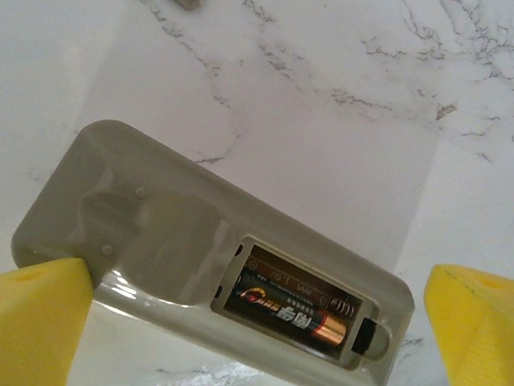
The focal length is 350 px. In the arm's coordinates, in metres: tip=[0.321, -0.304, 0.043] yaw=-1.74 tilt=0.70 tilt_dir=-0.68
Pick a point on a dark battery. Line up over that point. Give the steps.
Dark battery: at (253, 289)
Where the gripper would land: (247, 273)
Gap right in the image ~ 0.002 m
Gap up in the image ~ -0.005 m
Image right, in the arm's axes = (cos(yaw), sin(yaw)) = (cos(-1.74), sin(-1.74)) = (-0.168, -0.986)
Image up, in the arm's axes = (-sin(yaw), cos(yaw)) = (0.986, -0.168)
Move = gap right * image right + gap up * image up = 0.002 * (-0.168, -0.986) + (-0.005) * (0.986, -0.168) = (-0.005, -0.001) m
Goal = tip + move = (0.321, -0.304) + (-0.005, -0.001) = (0.316, -0.305) m
Distance to move = sqrt((-0.005)**2 + (-0.001)**2) = 0.005 m
Already lined up (within 0.02 m)? 0.005 < 0.02, so yes
